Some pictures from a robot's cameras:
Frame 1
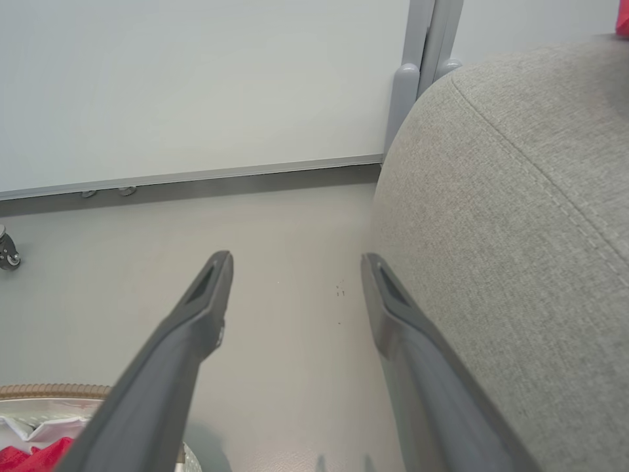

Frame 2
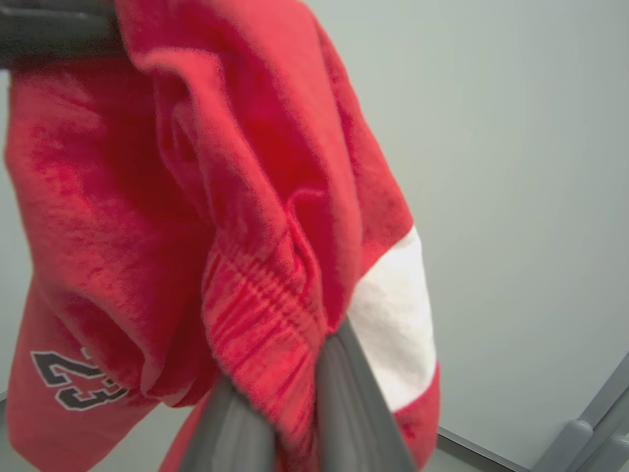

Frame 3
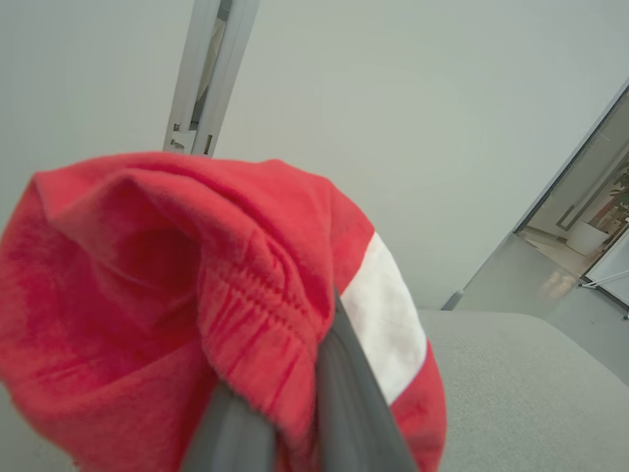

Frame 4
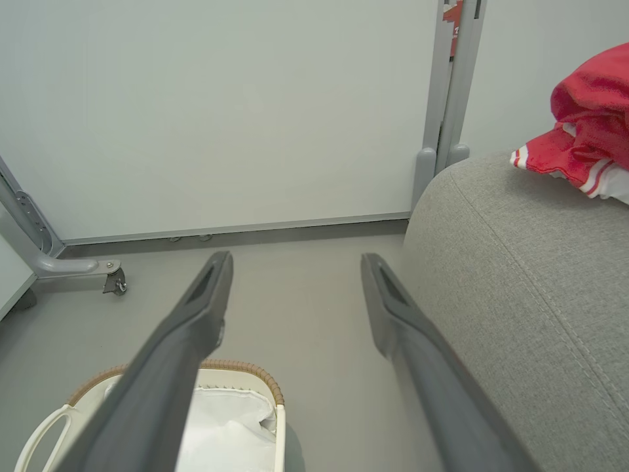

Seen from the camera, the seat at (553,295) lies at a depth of 26 cm.
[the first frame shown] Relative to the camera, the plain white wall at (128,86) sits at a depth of 53 cm.
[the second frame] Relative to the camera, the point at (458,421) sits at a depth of 70 cm.
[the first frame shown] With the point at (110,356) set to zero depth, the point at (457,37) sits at 8 cm.
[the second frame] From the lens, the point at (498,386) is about 65 cm away.
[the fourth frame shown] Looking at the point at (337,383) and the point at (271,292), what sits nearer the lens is the point at (337,383).
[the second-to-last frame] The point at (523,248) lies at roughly 366 cm from the camera.
